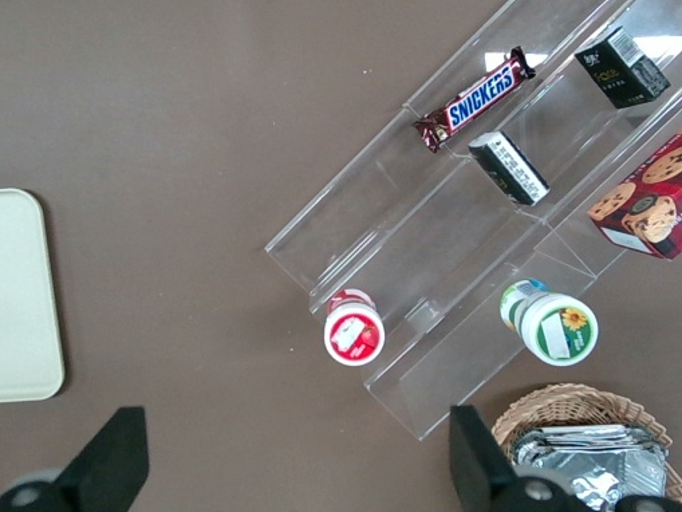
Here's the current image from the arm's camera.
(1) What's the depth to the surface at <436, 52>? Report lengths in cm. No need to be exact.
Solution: I'd estimate 59 centimeters.
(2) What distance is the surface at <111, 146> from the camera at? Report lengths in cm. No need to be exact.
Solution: Its depth is about 61 centimeters.
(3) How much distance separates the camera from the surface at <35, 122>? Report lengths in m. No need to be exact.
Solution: The surface at <35, 122> sits about 0.61 meters away.
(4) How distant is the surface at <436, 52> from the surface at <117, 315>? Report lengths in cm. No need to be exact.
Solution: About 48 centimeters.
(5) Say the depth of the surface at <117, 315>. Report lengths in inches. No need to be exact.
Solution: 25 inches or so.
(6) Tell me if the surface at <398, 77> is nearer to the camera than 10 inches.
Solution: no
